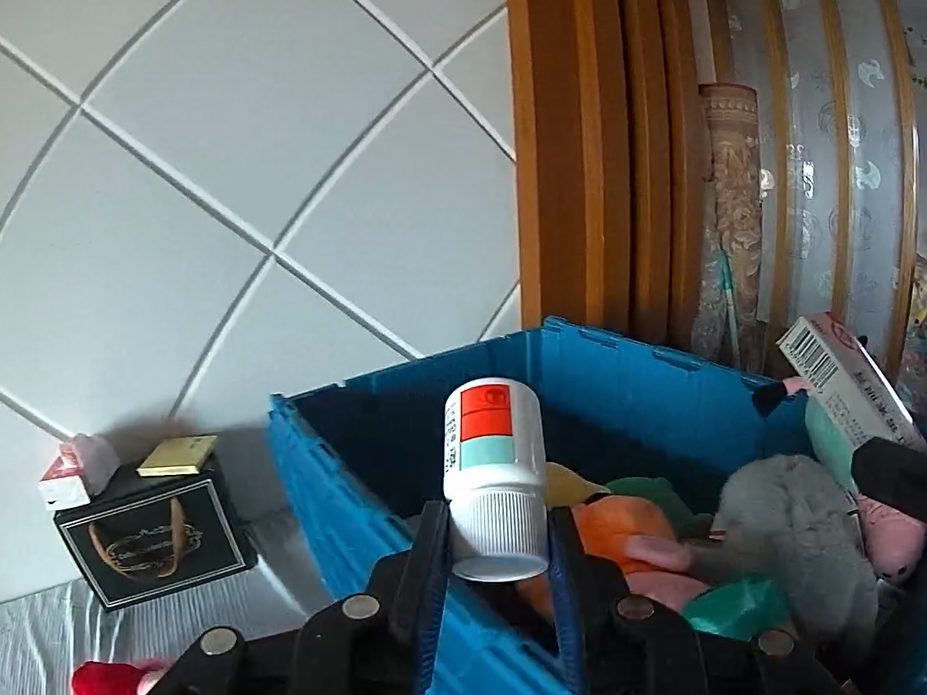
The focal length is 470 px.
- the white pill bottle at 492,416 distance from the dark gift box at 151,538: 0.637 meters.
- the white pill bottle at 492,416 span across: 0.025 meters.
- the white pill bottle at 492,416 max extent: 0.052 meters.
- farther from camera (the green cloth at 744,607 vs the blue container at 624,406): The blue container.
